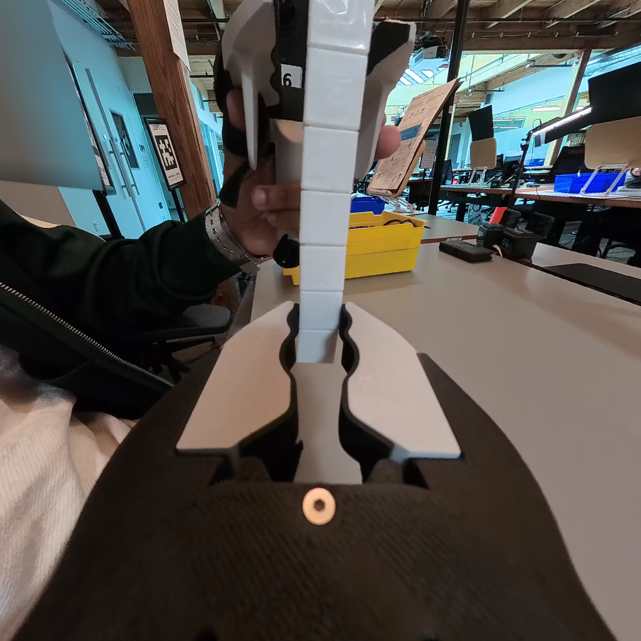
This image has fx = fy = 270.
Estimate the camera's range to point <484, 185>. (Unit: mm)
2455 millimetres

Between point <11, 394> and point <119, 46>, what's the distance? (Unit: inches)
255.4 inches

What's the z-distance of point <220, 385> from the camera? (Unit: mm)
81 millimetres

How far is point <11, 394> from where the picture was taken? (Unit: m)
0.233 metres

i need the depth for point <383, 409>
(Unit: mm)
74 millimetres

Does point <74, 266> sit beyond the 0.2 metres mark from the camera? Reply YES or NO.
YES

